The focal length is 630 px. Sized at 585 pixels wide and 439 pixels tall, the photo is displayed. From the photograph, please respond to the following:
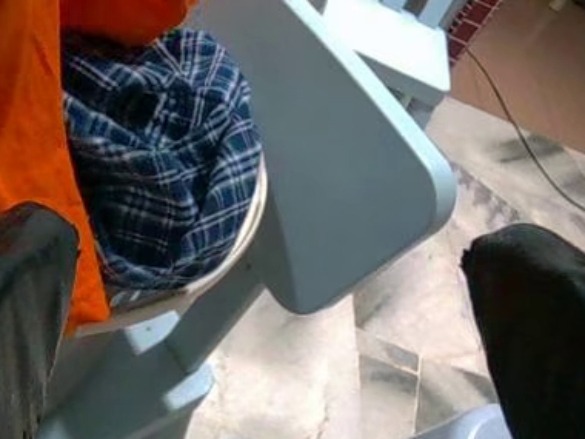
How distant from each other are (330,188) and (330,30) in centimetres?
11.2

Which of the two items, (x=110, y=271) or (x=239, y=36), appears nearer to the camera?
(x=110, y=271)

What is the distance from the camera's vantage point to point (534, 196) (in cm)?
170.1

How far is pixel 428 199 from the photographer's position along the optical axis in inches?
15.93

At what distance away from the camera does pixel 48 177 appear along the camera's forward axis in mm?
256

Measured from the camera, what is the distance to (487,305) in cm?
9.9

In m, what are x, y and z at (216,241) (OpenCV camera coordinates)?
(-0.042, 0.012, 0.338)

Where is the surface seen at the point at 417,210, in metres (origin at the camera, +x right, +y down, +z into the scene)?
(0.079, -0.005, 0.410)

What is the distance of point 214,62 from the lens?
1.174 ft

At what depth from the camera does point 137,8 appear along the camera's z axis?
307 millimetres

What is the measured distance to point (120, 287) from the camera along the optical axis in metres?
0.309

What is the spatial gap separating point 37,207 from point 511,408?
77 mm

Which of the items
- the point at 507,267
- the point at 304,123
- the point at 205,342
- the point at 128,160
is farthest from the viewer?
the point at 205,342

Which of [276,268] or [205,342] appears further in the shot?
[205,342]

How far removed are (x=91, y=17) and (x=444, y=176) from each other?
234 mm

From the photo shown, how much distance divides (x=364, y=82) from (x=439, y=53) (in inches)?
39.28

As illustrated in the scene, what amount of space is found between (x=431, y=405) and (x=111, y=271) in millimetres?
936

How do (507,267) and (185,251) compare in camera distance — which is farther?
(185,251)

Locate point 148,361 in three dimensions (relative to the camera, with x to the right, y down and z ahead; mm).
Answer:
(-148, 146, 629)

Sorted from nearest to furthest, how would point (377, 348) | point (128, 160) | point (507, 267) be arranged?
point (507, 267)
point (128, 160)
point (377, 348)

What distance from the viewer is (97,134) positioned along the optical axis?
0.297 meters

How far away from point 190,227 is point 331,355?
2.688 ft

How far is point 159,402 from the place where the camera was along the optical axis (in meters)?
0.605
